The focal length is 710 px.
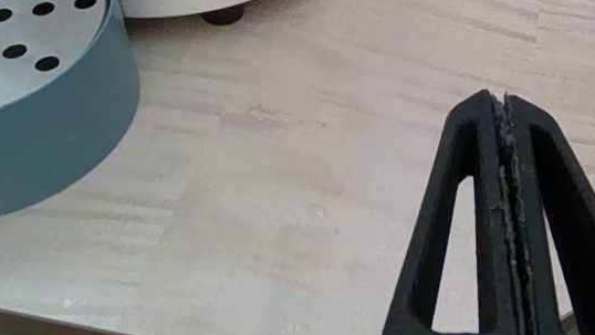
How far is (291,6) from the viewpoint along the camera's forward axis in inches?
13.96

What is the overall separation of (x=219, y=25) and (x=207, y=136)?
69 mm

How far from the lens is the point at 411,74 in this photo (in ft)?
1.051

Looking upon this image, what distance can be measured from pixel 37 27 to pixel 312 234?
0.127 metres

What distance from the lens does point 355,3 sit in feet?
1.161

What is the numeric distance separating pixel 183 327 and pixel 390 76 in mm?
142

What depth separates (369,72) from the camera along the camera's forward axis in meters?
0.323

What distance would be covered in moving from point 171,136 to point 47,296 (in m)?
0.079

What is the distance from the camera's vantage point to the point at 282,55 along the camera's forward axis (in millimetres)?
332

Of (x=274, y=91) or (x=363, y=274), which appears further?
(x=274, y=91)

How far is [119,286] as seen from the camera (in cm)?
26.3

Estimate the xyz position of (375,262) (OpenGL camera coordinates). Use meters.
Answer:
(0.029, -0.035, -0.262)

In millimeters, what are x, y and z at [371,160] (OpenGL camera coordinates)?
(31, 3, -291)

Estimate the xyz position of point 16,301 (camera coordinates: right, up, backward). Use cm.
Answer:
(-9.3, -4.5, -26.2)

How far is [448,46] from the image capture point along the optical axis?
1.087 feet

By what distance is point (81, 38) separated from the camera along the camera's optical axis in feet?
0.900

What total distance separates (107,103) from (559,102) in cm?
19.0

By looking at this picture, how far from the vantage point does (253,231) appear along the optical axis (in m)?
0.274
